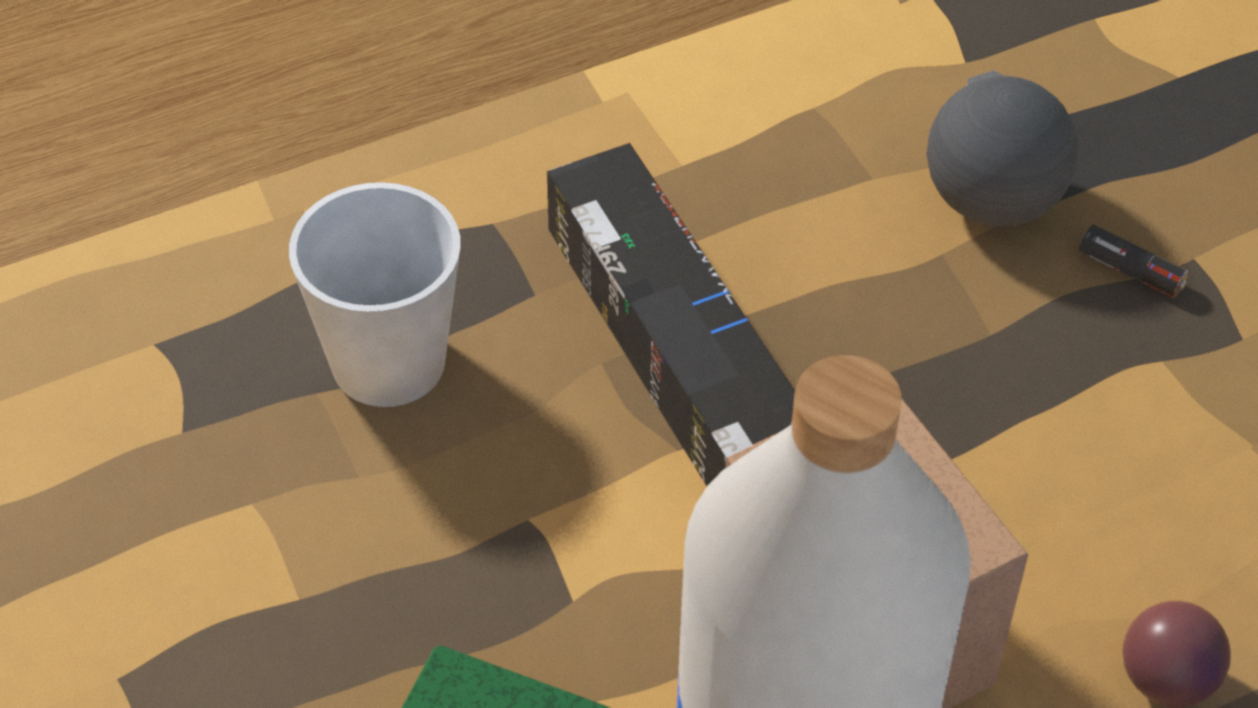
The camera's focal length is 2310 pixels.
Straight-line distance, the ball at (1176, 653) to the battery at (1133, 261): 232 mm.
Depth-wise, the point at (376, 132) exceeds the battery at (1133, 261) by 1011 mm.
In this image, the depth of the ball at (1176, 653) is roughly 914 mm.
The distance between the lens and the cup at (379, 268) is 1043 mm.
